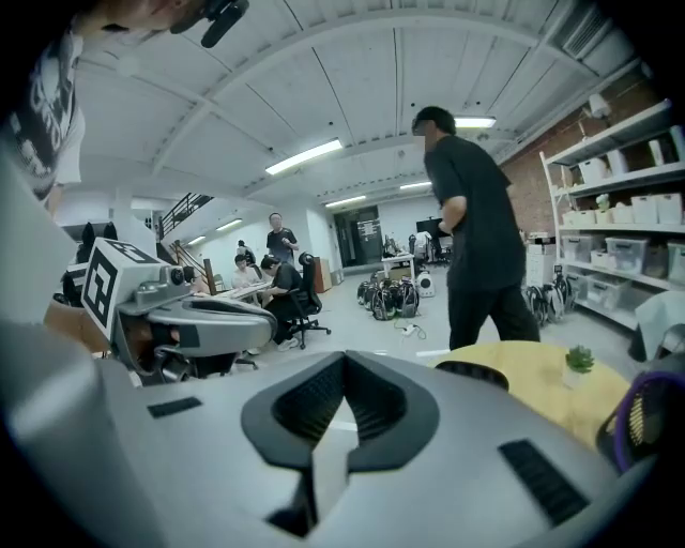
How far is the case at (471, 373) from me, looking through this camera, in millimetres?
Around 259 millimetres
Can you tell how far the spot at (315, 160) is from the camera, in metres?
Around 2.627 metres
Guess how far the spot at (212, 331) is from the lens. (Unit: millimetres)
Around 101 millimetres
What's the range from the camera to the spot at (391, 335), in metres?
Around 1.761 metres
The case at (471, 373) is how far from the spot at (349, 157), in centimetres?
Around 321.2 centimetres
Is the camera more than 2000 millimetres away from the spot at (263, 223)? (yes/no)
Yes
